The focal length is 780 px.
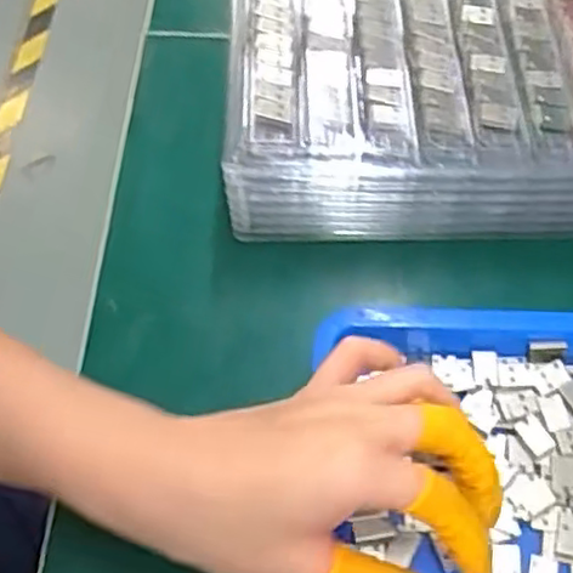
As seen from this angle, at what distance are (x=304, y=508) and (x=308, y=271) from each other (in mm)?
175

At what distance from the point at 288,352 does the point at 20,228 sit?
132.6cm

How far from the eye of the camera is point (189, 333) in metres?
0.401

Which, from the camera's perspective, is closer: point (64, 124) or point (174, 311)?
point (174, 311)

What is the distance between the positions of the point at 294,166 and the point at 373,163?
38 mm

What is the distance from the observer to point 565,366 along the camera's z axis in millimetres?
364

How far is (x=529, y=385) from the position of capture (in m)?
0.361

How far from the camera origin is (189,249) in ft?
1.414

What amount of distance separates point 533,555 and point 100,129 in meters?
1.644

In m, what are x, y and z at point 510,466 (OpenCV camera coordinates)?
(0.101, 0.082, 0.341)

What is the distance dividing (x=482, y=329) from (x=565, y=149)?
9.8 centimetres

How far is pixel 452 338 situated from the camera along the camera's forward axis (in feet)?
1.219

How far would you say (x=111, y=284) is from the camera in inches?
16.57

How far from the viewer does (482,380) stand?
36.4cm

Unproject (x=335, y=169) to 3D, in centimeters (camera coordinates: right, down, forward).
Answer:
(2.4, -5.7, 37.8)

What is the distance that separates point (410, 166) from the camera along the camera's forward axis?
0.375m

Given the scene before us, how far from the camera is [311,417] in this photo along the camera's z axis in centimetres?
29.4

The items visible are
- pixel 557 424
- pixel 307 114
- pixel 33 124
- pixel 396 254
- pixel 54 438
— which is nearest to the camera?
pixel 54 438

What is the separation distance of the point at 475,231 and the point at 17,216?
135.5cm

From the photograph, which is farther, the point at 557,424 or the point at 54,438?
the point at 557,424

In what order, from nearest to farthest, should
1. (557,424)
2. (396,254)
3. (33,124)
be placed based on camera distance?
(557,424) → (396,254) → (33,124)

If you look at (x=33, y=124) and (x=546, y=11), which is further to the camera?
(x=33, y=124)

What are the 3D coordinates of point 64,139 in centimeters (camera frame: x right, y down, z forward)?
(-46.4, -31.5, 174.8)
